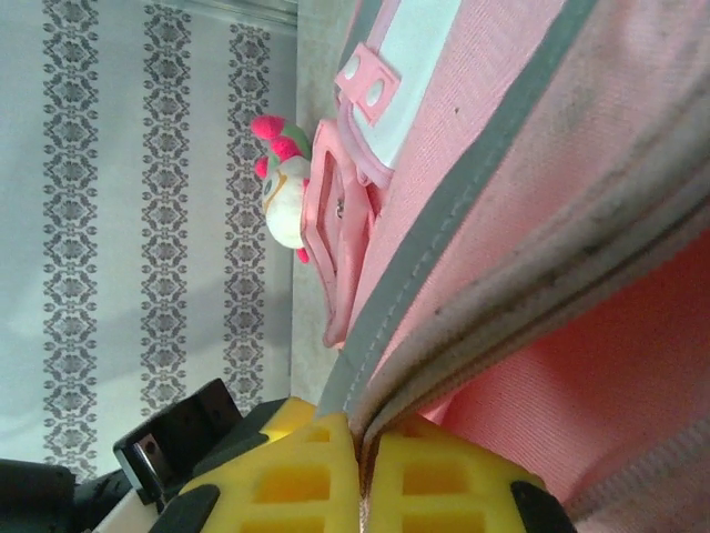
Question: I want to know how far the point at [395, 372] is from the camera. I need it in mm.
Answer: 78 millimetres from the camera.

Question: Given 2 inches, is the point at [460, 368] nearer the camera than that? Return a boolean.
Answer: False

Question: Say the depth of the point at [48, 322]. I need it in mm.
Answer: Approximately 656 millimetres.

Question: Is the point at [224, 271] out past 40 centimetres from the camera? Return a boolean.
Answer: True

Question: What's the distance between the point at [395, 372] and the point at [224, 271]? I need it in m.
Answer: That's roughly 0.725 metres.

